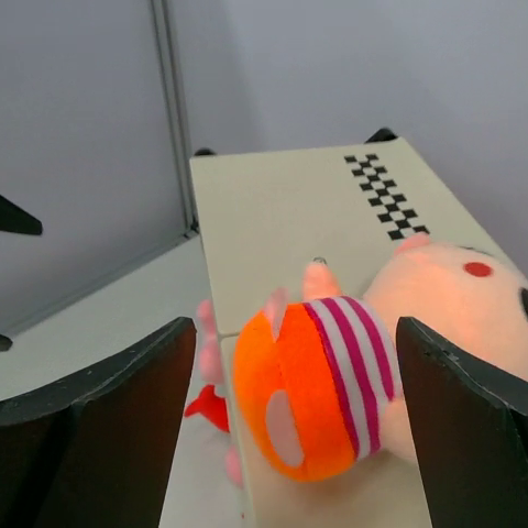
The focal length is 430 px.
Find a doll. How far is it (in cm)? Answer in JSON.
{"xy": [317, 378], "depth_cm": 18.4}
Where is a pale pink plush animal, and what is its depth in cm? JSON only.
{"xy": [471, 297], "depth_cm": 19.9}
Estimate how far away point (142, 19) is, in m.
0.73
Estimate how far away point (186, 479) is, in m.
0.62
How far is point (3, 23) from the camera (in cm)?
59.6
